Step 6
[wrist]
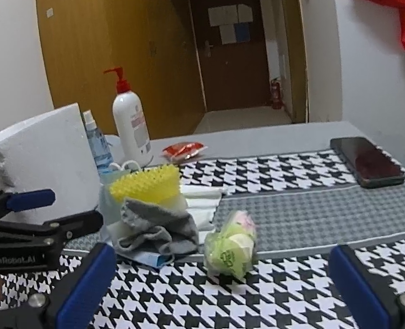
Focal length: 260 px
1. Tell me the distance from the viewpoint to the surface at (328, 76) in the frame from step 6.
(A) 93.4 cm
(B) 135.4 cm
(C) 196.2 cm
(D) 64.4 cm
(B) 135.4 cm
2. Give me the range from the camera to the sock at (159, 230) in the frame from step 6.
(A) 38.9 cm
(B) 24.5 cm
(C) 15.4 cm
(B) 24.5 cm
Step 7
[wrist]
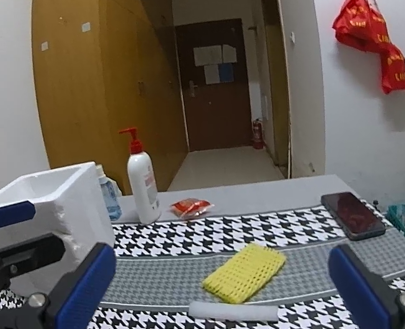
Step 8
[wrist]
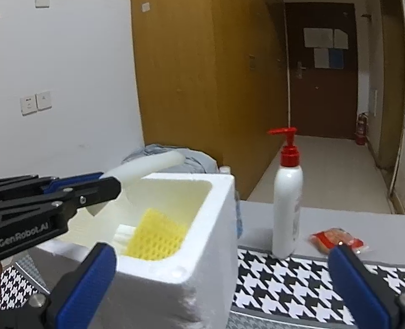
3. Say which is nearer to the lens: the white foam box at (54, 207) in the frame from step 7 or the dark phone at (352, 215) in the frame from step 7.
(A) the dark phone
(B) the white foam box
(B) the white foam box
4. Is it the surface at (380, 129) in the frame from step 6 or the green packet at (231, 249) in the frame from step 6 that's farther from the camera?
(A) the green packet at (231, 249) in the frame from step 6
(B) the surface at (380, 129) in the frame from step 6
(B) the surface at (380, 129) in the frame from step 6
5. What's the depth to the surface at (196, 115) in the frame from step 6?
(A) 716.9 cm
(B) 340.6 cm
(B) 340.6 cm
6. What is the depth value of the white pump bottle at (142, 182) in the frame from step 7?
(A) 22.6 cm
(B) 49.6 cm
(B) 49.6 cm
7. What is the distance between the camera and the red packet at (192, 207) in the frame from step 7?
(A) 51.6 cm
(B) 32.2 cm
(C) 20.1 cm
(A) 51.6 cm
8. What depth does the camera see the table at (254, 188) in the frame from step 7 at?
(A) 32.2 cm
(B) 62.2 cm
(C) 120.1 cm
(B) 62.2 cm
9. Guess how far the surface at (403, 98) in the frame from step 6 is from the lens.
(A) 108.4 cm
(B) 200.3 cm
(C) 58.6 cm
(A) 108.4 cm
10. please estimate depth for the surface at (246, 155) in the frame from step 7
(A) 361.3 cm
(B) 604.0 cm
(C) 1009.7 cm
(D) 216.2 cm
(A) 361.3 cm
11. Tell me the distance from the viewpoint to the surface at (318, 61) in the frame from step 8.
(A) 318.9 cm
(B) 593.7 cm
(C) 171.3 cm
(A) 318.9 cm
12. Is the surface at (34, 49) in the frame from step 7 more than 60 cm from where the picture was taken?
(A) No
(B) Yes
(B) Yes
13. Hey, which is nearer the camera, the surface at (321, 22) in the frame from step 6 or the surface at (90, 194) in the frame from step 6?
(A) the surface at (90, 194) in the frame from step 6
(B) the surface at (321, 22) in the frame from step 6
(A) the surface at (90, 194) in the frame from step 6
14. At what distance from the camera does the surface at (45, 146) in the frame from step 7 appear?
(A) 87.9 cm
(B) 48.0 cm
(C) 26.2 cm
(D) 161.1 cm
(D) 161.1 cm
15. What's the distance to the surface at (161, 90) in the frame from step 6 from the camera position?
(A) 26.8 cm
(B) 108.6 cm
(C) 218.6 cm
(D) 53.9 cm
(C) 218.6 cm
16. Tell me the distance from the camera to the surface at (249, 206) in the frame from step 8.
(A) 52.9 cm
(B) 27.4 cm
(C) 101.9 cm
(A) 52.9 cm
